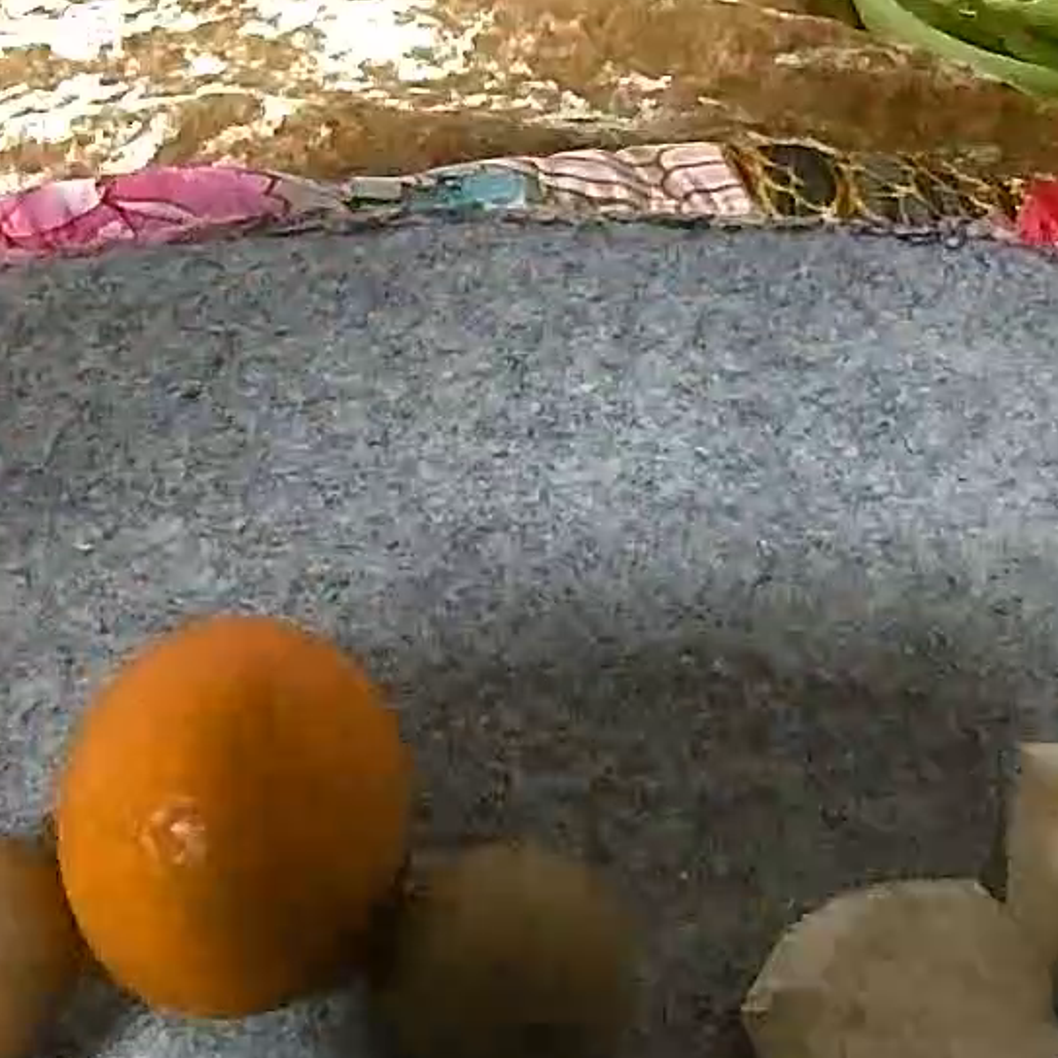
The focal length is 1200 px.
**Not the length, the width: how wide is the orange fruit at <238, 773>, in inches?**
Something like 1.0 inches.

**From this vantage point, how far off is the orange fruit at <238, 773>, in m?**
Estimated at 0.082 meters.

